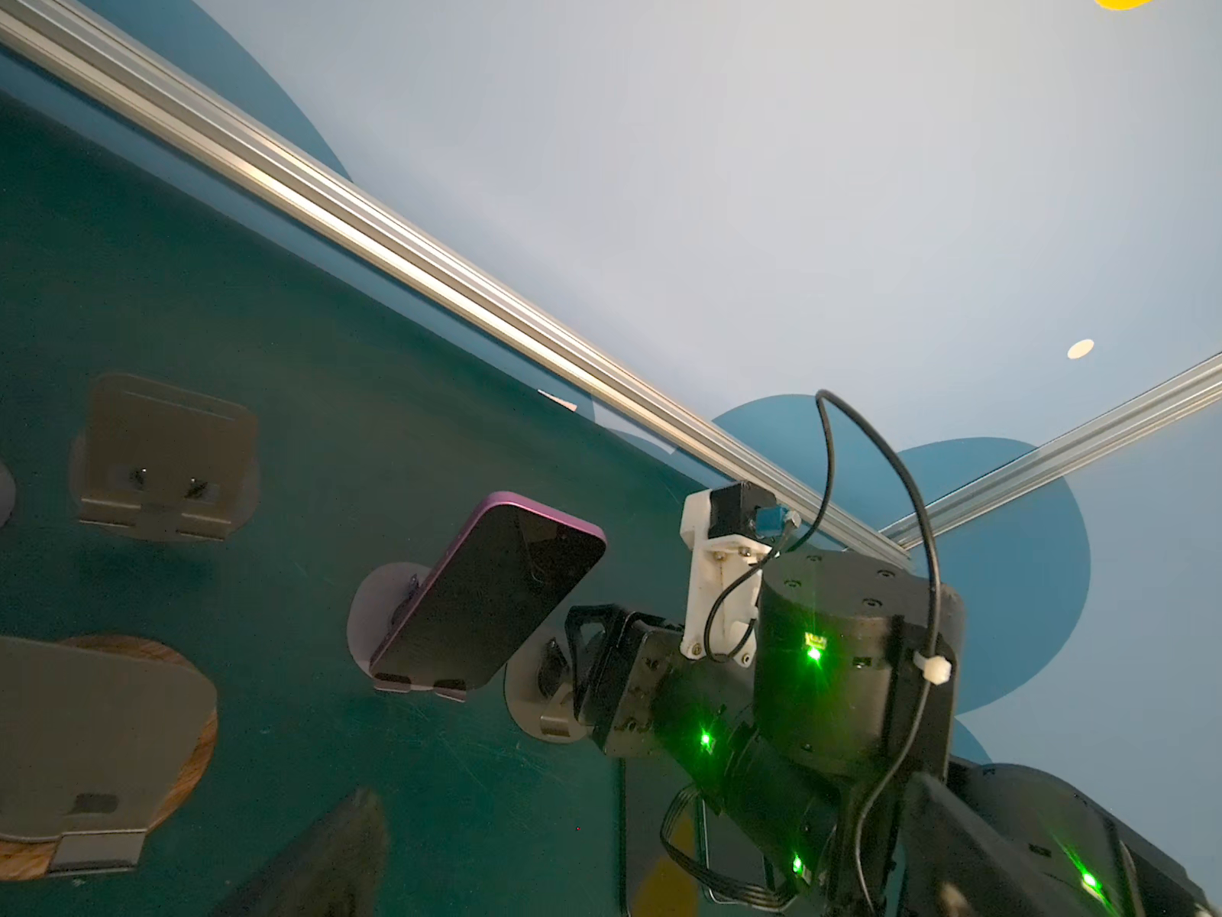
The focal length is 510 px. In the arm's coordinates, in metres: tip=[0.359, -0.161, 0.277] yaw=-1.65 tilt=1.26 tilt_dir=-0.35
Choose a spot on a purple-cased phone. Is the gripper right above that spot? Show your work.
Purple-cased phone: at (524, 552)
Spot straight below the gripper: (281, 912)
Error right in the image ≈ 0.022 m
Error up in the image ≈ 0.124 m
Image right, in the arm's axes = (cos(yaw), sin(yaw)) = (cos(-1.65), sin(-1.65)) = (-0.079, -0.997)
Image up, in the arm's axes = (-sin(yaw), cos(yaw)) = (0.997, -0.079)
Move = error right × image right + error up × image up = 0.022 × (-0.079, -0.997) + 0.124 × (0.997, -0.079) = (0.122, -0.032) m
Target = tip + move = (0.359, -0.161) + (0.122, -0.032) = (0.481, -0.193) m
Length of the move = √(0.122² + (-0.032)²) = 0.126 m
Lined up (within 0.02 m)? 0.126 ≥ 0.02, so no
